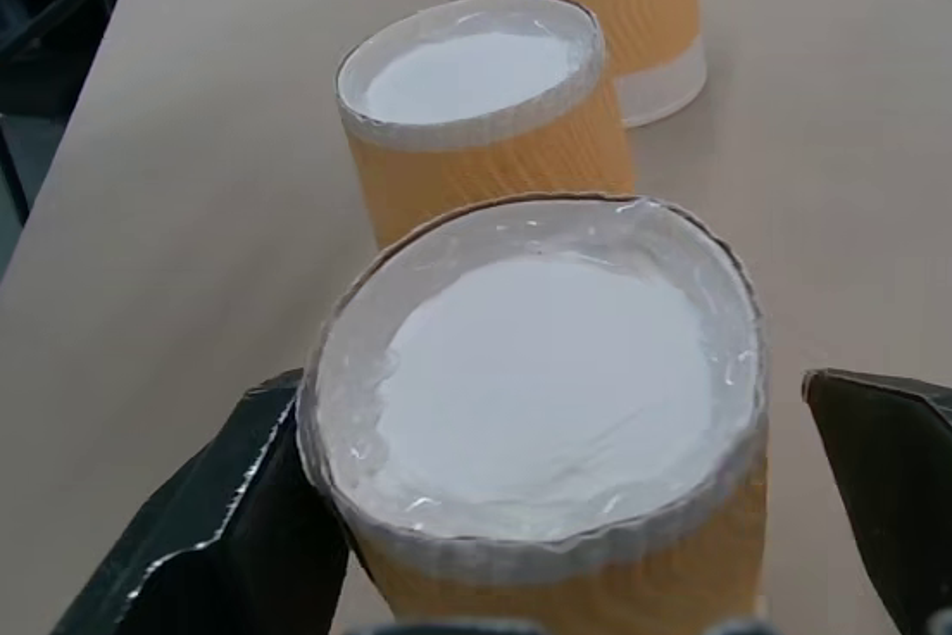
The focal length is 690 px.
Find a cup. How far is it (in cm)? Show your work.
Location: (476, 100)
Opposite edges: (350, 138), (609, 80)
Apparent size = √((609 − 350)² + (138 − 80)²) = 265 px
Real size ≈ 5.1 cm
Depth = focal length × real size / apparent size = 690 × 5.1 / 265 = 13.3 cm
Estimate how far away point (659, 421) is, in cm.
7.0
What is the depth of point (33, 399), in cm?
20.5
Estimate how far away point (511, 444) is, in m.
0.070
